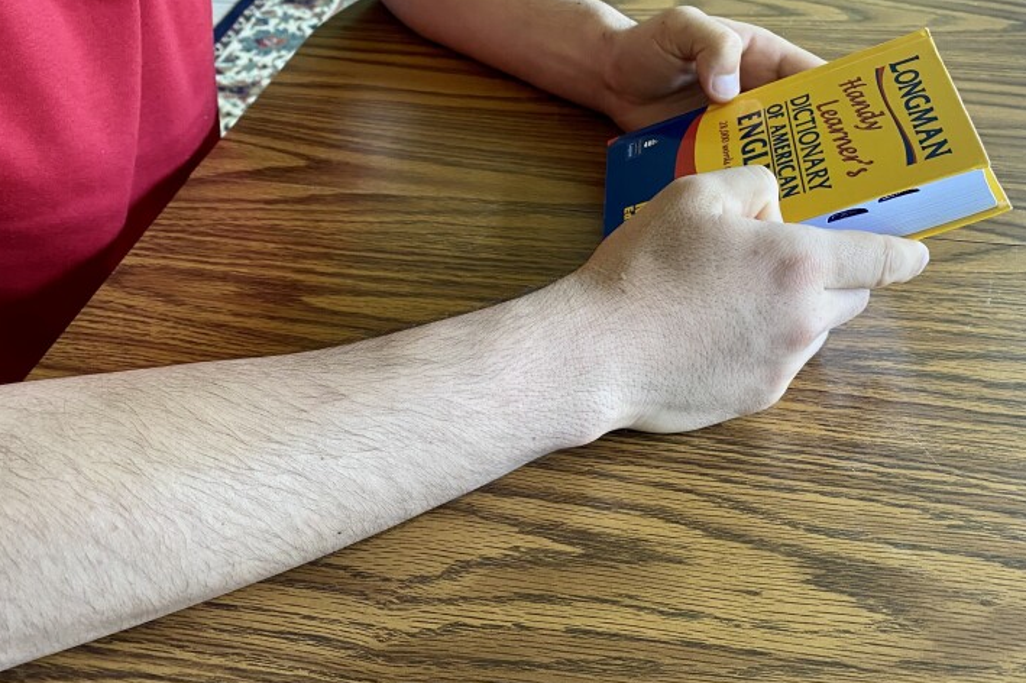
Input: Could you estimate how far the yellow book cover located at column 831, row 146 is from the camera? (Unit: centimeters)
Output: 54.6 centimeters
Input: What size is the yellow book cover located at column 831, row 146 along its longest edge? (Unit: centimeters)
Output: 14.5 centimeters
